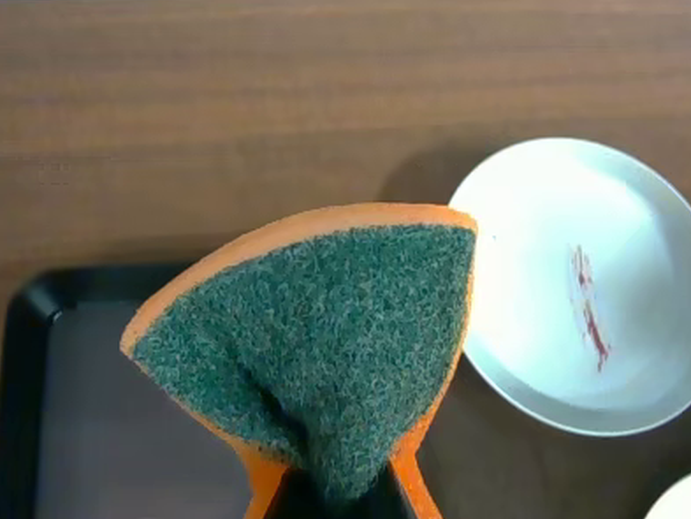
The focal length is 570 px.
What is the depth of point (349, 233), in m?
0.08
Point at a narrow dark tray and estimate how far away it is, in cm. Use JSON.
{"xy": [116, 482], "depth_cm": 29.3}
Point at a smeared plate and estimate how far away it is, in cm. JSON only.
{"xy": [600, 287], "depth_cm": 36.6}
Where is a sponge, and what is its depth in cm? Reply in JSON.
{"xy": [299, 336], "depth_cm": 8.0}
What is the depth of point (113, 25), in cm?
43.2
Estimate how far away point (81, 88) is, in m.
0.40
